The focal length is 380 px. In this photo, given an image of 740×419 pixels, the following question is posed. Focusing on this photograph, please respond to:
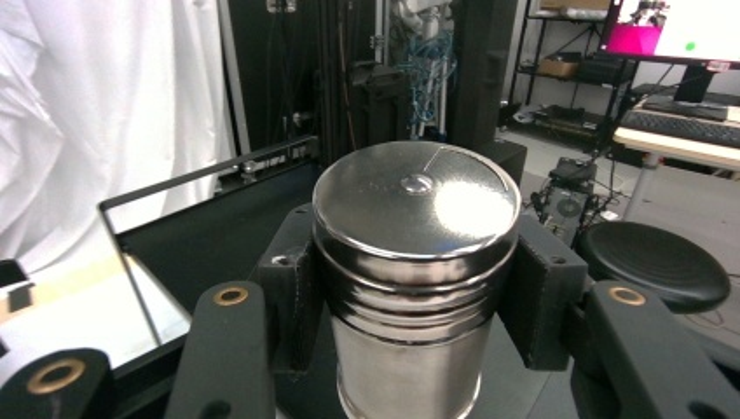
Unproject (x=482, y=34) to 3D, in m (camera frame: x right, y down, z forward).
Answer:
(0.634, -0.979, 2.119)

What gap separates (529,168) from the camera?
2383 mm

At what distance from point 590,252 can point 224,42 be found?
1651mm

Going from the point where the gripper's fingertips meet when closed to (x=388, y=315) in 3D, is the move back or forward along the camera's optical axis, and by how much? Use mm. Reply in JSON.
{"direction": "back", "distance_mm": 44}

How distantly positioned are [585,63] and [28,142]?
295.0cm

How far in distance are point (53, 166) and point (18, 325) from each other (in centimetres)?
124.4

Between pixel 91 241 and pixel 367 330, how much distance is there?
181.7cm

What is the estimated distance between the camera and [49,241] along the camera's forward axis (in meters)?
1.434

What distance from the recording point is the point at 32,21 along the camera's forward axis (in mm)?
1198

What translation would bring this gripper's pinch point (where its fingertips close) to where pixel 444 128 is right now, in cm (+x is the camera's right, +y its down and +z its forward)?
(47.7, -52.9, 236.0)

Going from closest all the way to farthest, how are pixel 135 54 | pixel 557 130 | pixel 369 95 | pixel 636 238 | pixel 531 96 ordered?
pixel 636 238, pixel 135 54, pixel 369 95, pixel 557 130, pixel 531 96

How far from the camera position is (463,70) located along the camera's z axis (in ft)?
7.345

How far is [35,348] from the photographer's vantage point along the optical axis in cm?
38.7

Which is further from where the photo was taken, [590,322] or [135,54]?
[135,54]

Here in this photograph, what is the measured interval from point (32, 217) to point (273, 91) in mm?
1118

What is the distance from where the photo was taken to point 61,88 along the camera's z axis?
1.312 m

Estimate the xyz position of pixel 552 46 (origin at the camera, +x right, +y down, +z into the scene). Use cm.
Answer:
(138.2, -122.7, 285.0)

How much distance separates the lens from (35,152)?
1.293m

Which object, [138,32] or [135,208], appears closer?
[138,32]

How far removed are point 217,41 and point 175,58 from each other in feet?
0.668

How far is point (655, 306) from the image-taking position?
0.203ft

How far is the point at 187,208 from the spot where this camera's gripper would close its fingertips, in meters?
0.287

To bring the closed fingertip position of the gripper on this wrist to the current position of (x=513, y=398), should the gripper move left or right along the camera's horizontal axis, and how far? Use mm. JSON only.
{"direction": "right", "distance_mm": 64}

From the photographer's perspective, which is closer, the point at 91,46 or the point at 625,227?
the point at 625,227

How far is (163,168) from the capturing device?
1.587 metres

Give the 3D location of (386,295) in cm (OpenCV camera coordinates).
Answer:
(0.3, 1.5, 6.6)

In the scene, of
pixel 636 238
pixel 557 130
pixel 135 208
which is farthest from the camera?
pixel 557 130
